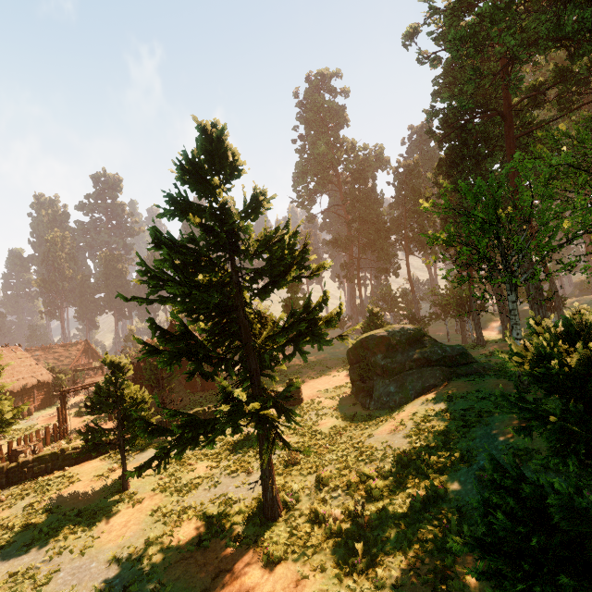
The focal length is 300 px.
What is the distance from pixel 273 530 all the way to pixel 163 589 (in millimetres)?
3492

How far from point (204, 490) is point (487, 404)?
1298 centimetres

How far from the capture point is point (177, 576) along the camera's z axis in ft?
29.5

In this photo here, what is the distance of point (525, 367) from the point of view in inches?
118

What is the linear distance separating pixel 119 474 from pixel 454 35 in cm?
3722

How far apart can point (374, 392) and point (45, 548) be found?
54.3ft

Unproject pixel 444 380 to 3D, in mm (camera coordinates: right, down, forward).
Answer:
(8715, 4968, 17375)

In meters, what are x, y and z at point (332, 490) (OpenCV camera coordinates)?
(1.41, 7.50, 11.41)

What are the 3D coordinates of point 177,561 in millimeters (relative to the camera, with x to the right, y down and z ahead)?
(-3815, 8505, 9500)

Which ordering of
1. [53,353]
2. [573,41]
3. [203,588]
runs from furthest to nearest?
[53,353], [573,41], [203,588]

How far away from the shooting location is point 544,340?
2.98m

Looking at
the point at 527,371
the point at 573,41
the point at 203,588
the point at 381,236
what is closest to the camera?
the point at 527,371

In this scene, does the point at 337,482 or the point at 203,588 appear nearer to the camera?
the point at 203,588

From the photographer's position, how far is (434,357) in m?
18.0

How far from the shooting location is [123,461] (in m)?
13.7

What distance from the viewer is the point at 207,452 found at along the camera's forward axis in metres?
16.7

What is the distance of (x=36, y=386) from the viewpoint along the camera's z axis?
35000 mm

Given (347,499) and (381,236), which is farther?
(381,236)

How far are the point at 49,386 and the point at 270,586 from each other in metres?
41.1

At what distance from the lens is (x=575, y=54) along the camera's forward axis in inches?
874

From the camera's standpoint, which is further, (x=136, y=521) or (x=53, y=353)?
(x=53, y=353)

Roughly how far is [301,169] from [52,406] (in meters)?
50.2

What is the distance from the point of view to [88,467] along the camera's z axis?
53.6 ft
